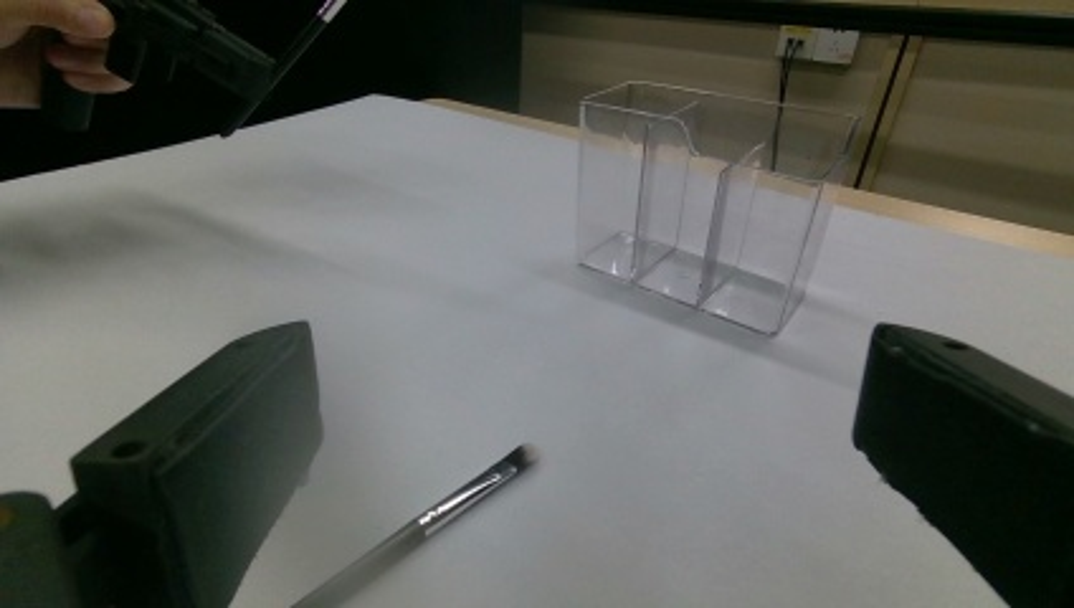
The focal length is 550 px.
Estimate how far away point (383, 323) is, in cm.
29.5
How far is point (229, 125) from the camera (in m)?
0.34
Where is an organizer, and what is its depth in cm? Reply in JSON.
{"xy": [705, 171], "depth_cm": 26.3}
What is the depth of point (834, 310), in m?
0.30
